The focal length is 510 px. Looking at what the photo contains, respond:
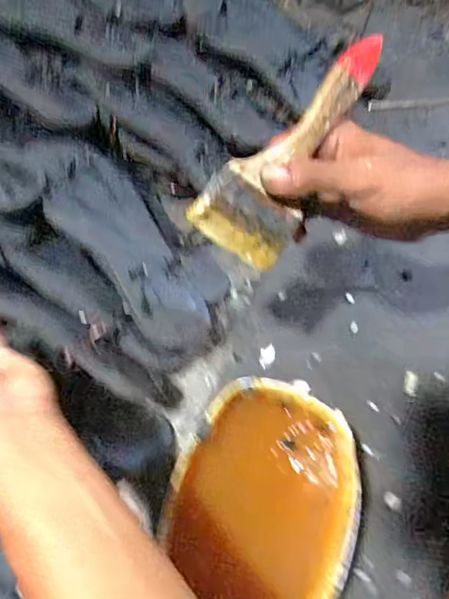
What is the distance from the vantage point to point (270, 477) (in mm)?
484

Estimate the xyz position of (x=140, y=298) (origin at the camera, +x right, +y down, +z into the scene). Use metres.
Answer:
(-0.085, -0.002, 0.509)

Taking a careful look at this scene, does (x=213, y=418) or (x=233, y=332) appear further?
(x=233, y=332)

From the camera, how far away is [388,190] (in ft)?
1.085

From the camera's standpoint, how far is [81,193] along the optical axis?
51.3cm

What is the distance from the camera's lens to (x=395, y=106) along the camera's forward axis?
656mm

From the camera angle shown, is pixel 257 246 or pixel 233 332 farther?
pixel 233 332

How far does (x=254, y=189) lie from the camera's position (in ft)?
1.100

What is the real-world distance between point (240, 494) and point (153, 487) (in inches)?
3.19

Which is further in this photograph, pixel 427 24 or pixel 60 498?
pixel 427 24

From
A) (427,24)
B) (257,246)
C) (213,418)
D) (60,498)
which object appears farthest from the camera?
(427,24)

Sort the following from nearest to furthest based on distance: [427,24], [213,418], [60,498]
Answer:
[60,498] < [213,418] < [427,24]

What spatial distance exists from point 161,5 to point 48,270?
414mm

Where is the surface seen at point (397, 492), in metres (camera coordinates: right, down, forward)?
(0.155, 0.174, 0.497)

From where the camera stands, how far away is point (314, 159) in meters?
0.335

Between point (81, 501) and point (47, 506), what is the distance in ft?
0.057

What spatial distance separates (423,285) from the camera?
59.0 centimetres

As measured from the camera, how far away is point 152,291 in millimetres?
512

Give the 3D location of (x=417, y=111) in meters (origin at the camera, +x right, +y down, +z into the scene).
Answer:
(0.239, -0.236, 0.661)

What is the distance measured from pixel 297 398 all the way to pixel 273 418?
2.72 inches

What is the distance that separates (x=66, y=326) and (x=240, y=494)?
225 mm

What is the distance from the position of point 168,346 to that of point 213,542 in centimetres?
18.0

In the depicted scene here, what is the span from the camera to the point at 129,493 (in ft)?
1.552
